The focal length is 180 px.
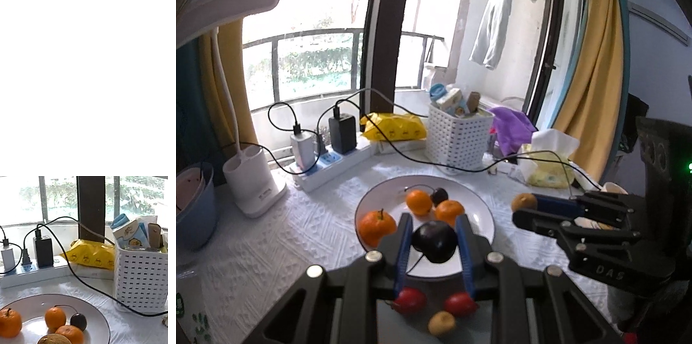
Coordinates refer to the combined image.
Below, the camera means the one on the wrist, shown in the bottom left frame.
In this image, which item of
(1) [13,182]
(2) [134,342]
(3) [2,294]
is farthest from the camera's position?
(1) [13,182]

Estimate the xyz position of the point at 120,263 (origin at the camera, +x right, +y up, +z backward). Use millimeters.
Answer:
(58, -4, -280)

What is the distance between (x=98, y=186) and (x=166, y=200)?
1789 millimetres

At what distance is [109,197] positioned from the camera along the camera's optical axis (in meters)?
1.881

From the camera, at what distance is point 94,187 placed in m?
0.455

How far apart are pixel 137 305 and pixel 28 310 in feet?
0.624

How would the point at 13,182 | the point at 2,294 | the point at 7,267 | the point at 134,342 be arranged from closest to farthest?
1. the point at 134,342
2. the point at 2,294
3. the point at 7,267
4. the point at 13,182

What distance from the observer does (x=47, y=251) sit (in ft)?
1.325

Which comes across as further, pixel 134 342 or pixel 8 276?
pixel 8 276

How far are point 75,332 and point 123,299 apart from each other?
119 mm

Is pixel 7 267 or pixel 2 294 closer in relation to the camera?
pixel 2 294

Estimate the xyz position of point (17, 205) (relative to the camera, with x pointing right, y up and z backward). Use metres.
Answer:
(-0.696, 0.633, -1.843)

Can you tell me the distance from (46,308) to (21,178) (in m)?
1.821

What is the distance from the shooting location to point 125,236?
28.8cm

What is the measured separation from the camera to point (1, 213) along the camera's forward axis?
6.144 ft

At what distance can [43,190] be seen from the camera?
179.5 cm

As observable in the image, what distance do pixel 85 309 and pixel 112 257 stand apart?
158 mm

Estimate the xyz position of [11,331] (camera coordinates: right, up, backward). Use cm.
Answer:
(-10.1, -9.9, -22.5)

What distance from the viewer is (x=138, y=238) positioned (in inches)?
11.33

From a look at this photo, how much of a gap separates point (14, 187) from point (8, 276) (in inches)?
67.17

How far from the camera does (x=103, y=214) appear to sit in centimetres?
46.6

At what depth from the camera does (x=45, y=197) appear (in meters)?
1.832

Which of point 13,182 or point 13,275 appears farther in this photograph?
point 13,182
